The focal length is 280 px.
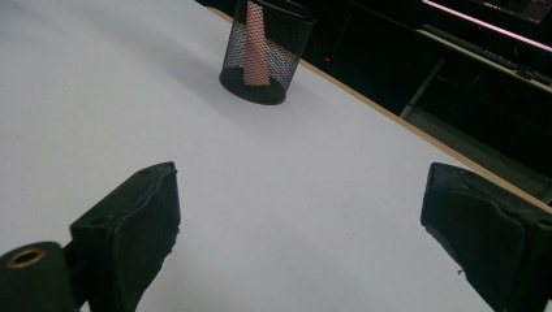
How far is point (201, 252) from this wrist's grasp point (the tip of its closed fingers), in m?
0.078

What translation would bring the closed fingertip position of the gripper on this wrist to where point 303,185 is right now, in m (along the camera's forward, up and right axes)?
(0.116, -0.017, 0.014)

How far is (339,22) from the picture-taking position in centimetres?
180.9

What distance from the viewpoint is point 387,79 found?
1670mm

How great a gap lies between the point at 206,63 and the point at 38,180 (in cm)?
24.6

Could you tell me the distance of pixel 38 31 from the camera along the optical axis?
0.276 meters

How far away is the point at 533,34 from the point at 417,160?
1390mm

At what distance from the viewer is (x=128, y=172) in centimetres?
17.8

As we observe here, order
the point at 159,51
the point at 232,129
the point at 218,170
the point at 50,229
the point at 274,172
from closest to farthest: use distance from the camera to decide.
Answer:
1. the point at 50,229
2. the point at 218,170
3. the point at 274,172
4. the point at 232,129
5. the point at 159,51

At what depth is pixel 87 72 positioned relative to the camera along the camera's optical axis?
0.251 m

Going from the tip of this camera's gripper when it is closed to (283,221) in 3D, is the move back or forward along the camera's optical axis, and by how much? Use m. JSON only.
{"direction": "forward", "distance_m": 0.078}

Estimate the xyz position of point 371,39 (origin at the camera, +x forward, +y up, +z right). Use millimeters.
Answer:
(1687, 697, 576)

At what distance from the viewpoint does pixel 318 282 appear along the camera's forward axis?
16.2cm

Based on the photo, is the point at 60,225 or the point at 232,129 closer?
the point at 60,225

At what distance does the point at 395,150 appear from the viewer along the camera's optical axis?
0.343 metres

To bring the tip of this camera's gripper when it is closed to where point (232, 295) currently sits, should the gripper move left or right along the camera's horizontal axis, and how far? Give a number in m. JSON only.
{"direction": "left", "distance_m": 0.030}

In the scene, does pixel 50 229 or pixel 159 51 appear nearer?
pixel 50 229

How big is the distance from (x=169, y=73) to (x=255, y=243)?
21.9 centimetres

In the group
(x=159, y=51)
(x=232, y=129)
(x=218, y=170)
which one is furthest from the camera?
(x=159, y=51)

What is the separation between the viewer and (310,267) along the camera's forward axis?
169 millimetres

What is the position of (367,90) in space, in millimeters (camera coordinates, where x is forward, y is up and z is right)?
(1757, 408, 574)

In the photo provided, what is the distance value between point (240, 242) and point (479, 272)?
12.2 centimetres

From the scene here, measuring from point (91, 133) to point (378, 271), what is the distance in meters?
0.214

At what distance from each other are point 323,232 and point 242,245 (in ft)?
0.197

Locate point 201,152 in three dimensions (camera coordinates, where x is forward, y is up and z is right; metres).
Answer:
(0.218, 0.002, -0.057)

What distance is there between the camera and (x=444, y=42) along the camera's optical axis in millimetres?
1021

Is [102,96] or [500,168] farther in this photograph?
[500,168]
